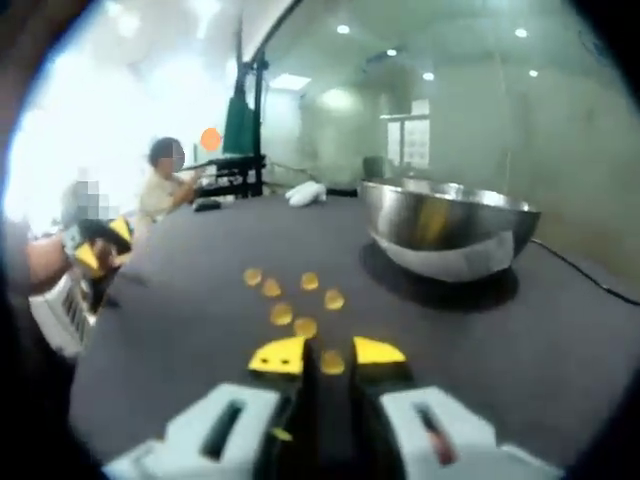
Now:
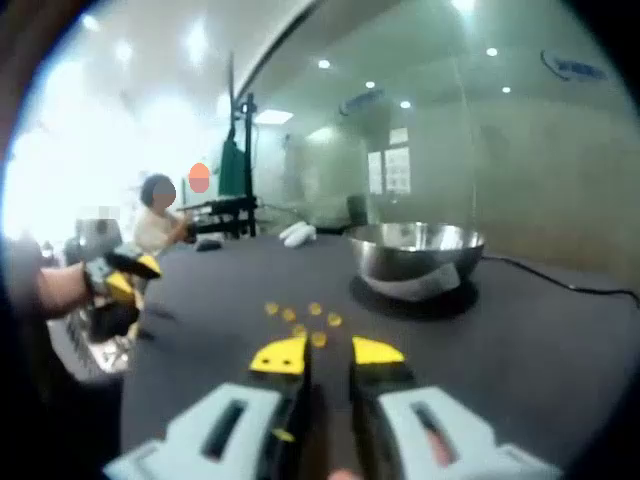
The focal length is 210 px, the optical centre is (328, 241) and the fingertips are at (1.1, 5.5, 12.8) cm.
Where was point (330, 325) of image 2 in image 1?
[328, 308]
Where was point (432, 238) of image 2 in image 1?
[472, 199]
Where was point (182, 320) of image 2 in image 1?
[158, 288]
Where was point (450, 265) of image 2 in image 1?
[506, 234]
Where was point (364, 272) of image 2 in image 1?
[383, 236]
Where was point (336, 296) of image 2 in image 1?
[341, 268]
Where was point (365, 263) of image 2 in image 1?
[385, 223]
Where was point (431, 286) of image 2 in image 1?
[476, 263]
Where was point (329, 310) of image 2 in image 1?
[328, 286]
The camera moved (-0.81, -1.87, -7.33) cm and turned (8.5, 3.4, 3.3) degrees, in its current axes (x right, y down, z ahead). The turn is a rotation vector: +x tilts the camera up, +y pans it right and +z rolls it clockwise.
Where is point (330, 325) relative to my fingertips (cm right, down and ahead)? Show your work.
In image 1: (328, 308)
Lens distortion: too large to triangulate
Estimated depth ~ 22.8 cm
Right of the camera ~ 0.3 cm
Down from the camera ~ 9.7 cm
From the fingertips = (right, down, depth) - fingertips = (0.3, 9.7, 22.8) - (1.1, 5.5, 12.8) = (-0.8, 4.2, 10.0) cm
If I closed now, would that point be between the fingertips? no
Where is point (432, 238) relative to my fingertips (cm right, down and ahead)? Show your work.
In image 1: (472, 199)
Lens distortion: too large to triangulate
Estimated depth ~ 32.8 cm
Right of the camera ~ 17.8 cm
Down from the camera ~ -0.6 cm
From the fingertips = (right, down, depth) - fingertips = (17.8, -0.6, 32.8) - (1.1, 5.5, 12.8) = (16.7, -6.1, 20.0) cm
If I closed now, would that point be between the fingertips? no
